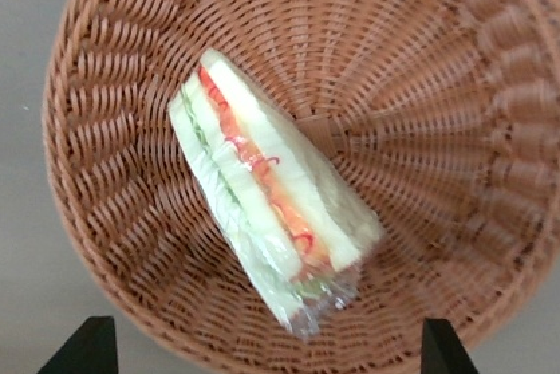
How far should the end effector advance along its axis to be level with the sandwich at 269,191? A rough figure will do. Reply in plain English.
Measured along the approach axis, the fingertips are short of the sandwich at 269,191 by 3 inches.
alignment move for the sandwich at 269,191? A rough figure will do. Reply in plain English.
You point straight at the sandwich at 269,191 after moving 0 inches to the left and 1 inch up.
